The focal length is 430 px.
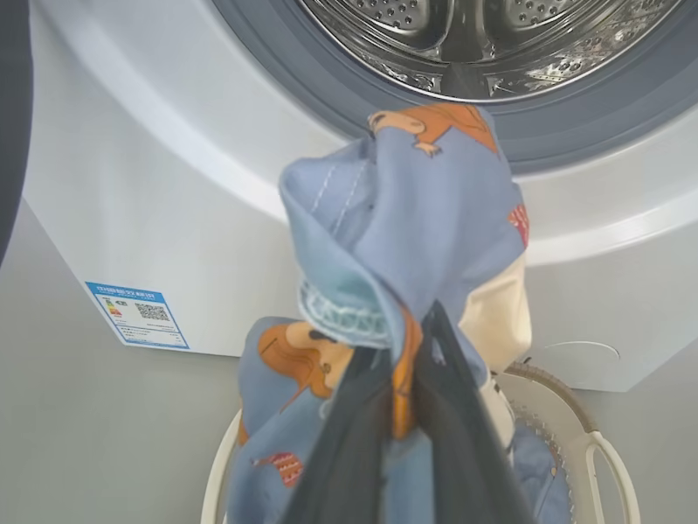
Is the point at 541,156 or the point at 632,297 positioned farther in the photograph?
the point at 632,297

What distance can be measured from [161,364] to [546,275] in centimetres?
40.9

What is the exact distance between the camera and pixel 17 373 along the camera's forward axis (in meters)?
0.492

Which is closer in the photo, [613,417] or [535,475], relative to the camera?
[535,475]

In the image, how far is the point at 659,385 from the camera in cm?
50.9

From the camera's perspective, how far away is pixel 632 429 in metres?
0.472

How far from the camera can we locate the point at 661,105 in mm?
227

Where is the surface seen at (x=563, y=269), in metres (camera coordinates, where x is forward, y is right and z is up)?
(0.328, 0.172, -0.007)

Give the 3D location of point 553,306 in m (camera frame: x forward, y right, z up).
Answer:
(0.369, 0.183, -0.041)

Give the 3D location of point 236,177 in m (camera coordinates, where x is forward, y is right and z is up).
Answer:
(0.301, -0.075, 0.057)

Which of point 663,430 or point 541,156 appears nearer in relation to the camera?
point 541,156

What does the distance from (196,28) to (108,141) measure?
0.095 m

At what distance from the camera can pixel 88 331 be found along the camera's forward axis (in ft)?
1.721

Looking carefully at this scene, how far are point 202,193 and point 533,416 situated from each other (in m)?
0.337

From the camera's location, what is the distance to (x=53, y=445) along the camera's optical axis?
17.71 inches

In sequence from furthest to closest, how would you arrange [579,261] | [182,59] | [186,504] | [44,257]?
1. [44,257]
2. [186,504]
3. [579,261]
4. [182,59]

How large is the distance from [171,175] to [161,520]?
1.013ft

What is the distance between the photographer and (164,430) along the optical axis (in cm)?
46.1

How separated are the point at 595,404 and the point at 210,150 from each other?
1.636ft

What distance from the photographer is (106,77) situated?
0.251 m

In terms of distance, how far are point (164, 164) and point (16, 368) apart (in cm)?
34.8

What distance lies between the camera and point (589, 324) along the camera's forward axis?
0.388m

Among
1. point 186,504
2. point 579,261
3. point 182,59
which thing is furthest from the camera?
point 186,504
